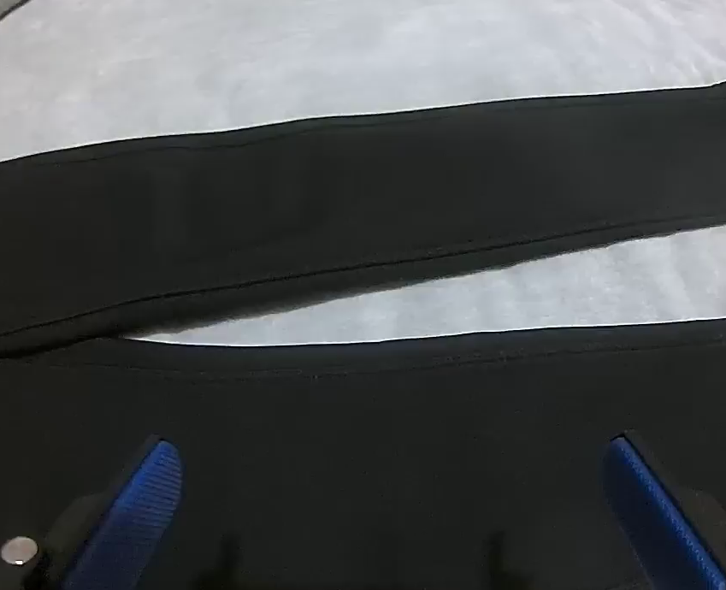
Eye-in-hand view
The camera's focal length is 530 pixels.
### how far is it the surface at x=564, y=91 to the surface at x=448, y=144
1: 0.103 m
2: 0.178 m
1

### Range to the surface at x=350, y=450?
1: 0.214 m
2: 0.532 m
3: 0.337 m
1

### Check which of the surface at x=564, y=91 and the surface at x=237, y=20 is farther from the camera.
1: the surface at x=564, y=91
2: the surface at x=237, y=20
2

